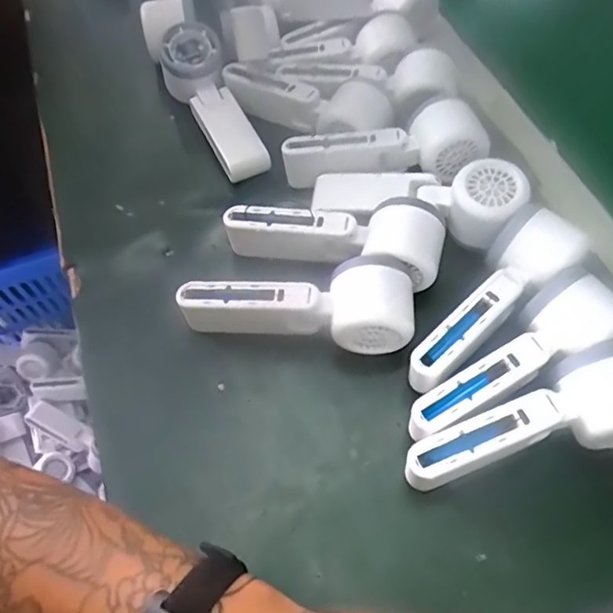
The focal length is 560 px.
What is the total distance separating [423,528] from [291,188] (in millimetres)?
294

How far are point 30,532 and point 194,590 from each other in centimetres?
9.2

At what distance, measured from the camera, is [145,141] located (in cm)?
52.9

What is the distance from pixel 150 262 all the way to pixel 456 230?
0.25 meters

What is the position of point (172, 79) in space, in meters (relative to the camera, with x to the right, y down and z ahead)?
(-0.122, -0.207, 0.508)

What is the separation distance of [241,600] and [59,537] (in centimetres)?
10.0

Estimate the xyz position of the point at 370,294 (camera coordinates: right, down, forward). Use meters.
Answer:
(0.043, -0.008, 0.373)

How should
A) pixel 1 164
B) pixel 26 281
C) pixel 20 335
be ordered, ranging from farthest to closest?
pixel 20 335
pixel 26 281
pixel 1 164

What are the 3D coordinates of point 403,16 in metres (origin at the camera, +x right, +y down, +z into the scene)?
(0.091, -0.274, 0.525)

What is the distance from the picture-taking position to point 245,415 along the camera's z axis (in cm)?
39.7

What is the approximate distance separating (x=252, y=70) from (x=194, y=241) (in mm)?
164

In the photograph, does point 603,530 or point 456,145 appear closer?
point 603,530

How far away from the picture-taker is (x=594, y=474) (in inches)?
14.28

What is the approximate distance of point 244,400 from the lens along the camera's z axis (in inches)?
15.79

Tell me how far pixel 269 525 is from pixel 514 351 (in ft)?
0.64

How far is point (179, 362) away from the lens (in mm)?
415

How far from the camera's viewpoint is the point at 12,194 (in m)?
0.78

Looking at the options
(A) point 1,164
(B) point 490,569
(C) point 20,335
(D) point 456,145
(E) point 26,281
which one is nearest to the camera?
(B) point 490,569

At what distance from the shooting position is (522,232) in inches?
15.63

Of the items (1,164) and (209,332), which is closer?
(209,332)

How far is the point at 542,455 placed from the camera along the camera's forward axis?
0.37m

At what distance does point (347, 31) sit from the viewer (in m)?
0.52

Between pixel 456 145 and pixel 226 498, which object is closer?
pixel 226 498
